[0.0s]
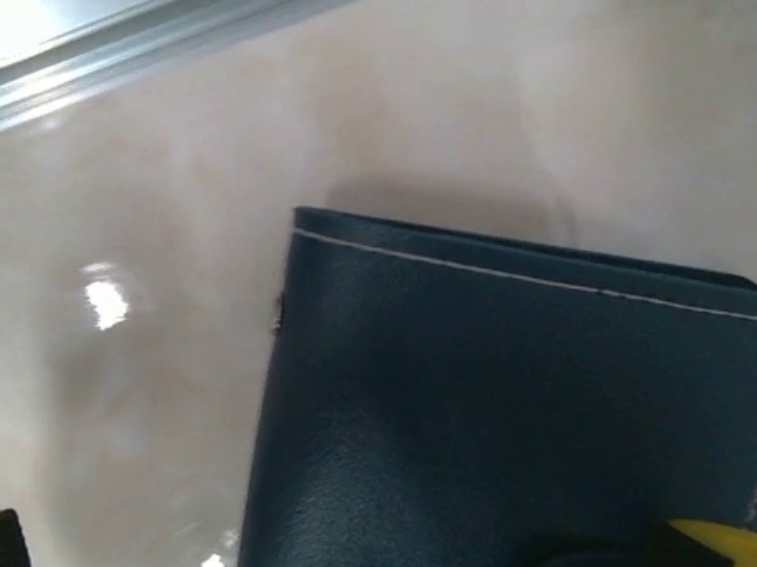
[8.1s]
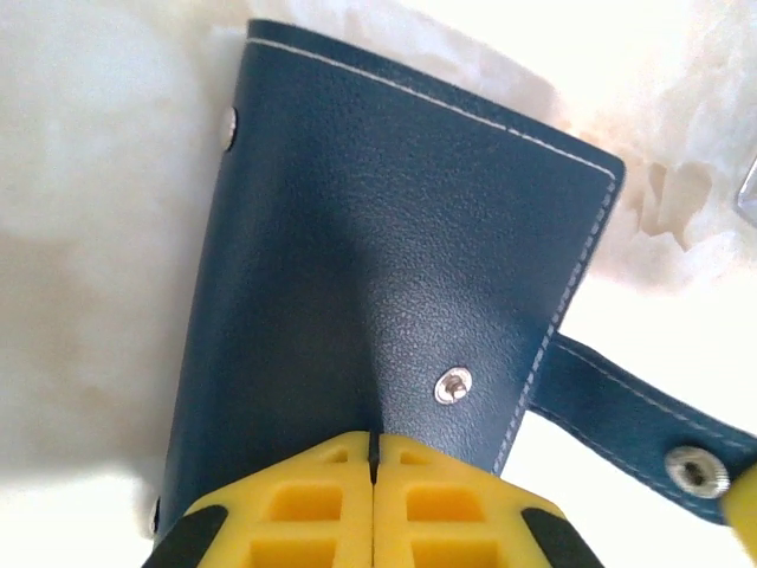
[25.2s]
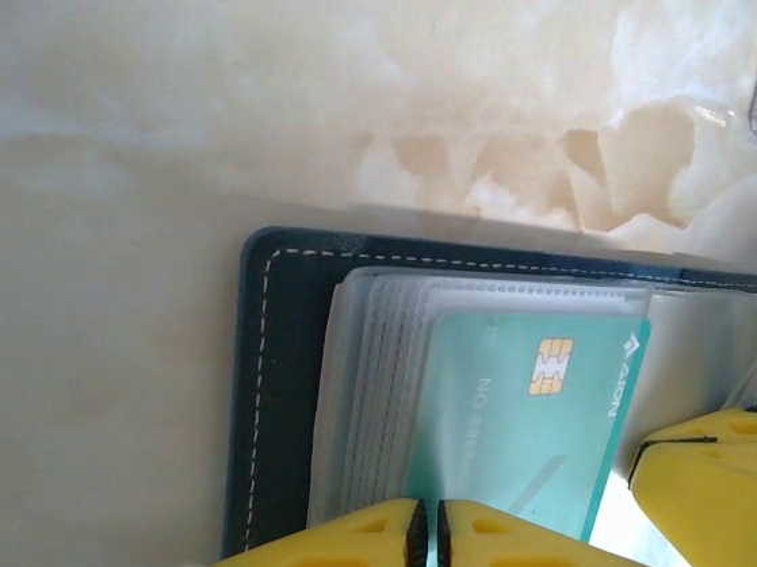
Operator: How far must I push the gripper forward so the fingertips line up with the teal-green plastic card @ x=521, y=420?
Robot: About 12 mm along the axis.
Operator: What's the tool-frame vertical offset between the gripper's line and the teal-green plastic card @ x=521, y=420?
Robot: 14 mm up.
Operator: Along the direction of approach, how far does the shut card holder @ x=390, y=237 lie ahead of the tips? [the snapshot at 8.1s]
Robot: 5 mm more.
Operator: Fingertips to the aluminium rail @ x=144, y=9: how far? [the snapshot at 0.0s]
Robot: About 96 mm straight-line.
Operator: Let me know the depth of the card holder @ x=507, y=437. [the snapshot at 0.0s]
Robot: Somewhere near 90 mm.
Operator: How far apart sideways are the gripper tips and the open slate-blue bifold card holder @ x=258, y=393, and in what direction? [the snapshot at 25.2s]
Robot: 26 mm to the left, more or less.
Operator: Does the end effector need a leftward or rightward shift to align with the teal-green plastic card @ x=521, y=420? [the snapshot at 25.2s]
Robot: Right, I think.
